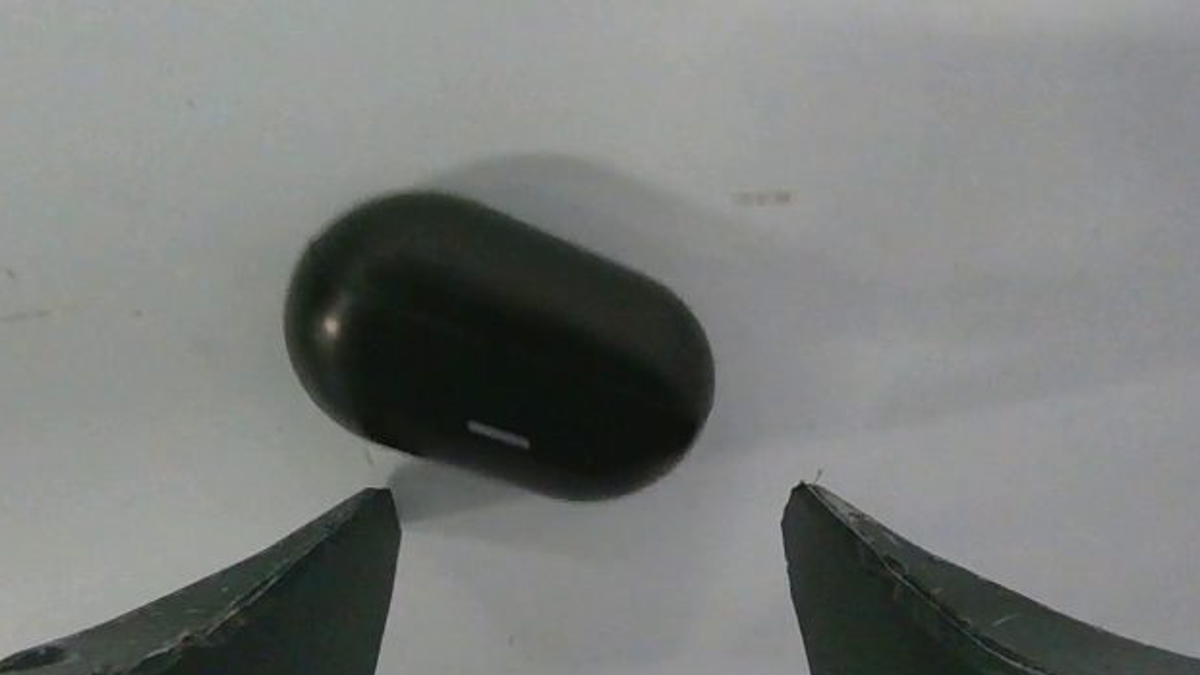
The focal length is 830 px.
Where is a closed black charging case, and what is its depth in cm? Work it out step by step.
Position in the image: (499, 345)
Edges: (294, 270), (699, 432)
Apparent span = √((699 − 294)² + (432 − 270)²) = 436 px
True span ≈ 6.6 cm
Distance from the camera = focal length × true span ÷ apparent span = 830 × 6.6 ÷ 436 = 12.6 cm
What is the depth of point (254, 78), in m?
0.115
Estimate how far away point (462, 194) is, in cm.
12.8
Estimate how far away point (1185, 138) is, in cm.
14.9
